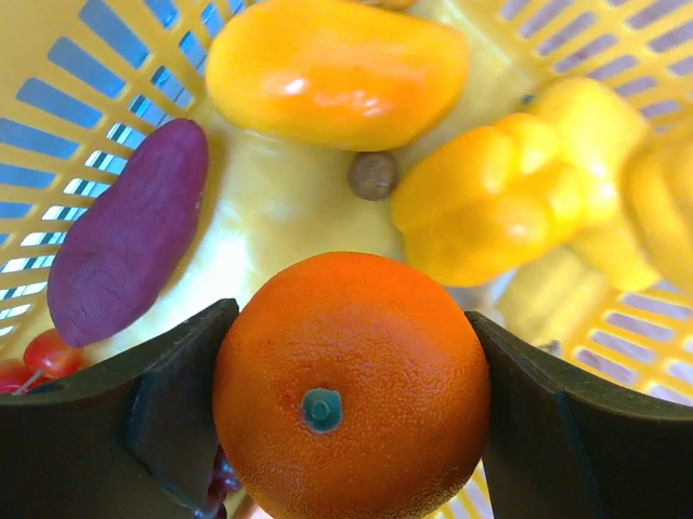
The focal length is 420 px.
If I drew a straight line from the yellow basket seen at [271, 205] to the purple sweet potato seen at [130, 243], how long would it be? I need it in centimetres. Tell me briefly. Around 7.7 cm.
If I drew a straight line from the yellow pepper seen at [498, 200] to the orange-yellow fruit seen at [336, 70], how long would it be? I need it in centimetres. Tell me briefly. Around 8.6 cm.
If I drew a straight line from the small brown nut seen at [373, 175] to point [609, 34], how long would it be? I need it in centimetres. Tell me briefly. Around 12.3 cm.
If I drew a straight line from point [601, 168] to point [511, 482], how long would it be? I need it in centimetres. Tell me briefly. Around 15.0 cm.
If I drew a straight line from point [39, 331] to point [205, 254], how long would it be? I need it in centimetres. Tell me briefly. Around 9.6 cm.
